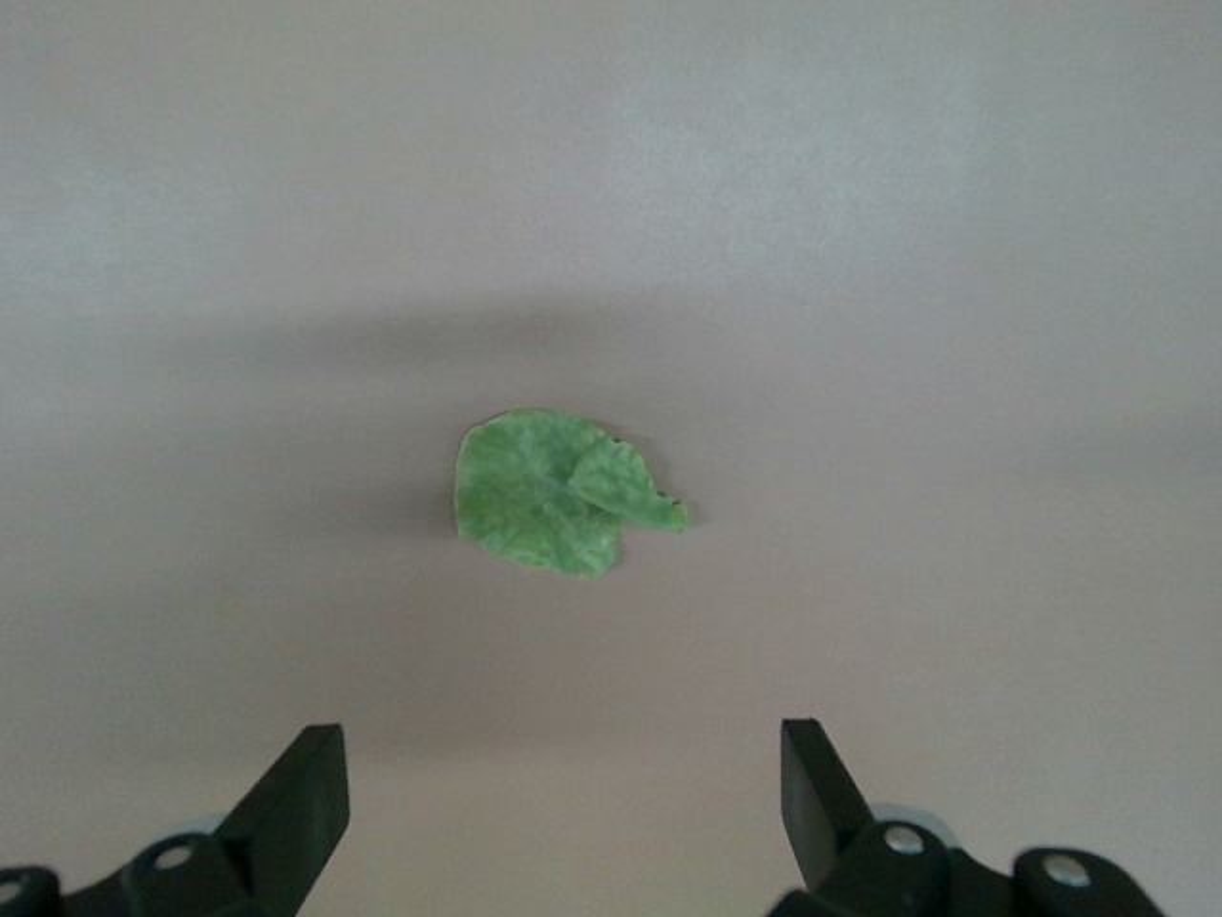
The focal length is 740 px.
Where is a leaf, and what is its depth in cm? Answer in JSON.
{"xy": [548, 488], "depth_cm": 45.1}
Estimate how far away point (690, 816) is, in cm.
52.0
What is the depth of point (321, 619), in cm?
48.5
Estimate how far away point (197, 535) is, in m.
0.471
